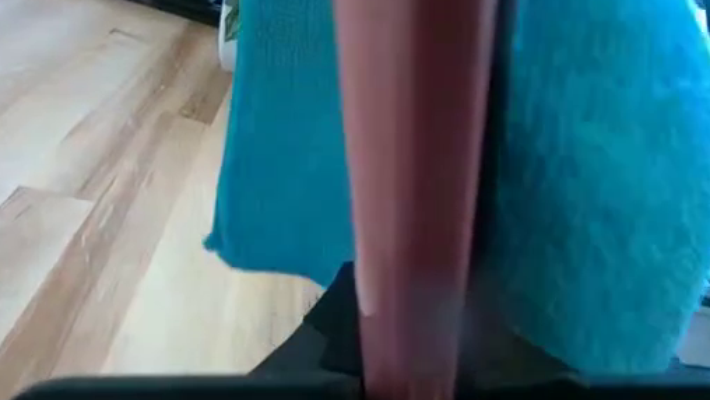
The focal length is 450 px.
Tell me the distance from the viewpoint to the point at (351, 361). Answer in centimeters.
6.2 cm
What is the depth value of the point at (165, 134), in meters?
0.349 m
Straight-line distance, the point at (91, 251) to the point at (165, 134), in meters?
0.130 m
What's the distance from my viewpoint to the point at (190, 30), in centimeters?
51.3 cm
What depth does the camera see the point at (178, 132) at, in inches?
14.1 in
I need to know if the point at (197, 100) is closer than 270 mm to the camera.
no
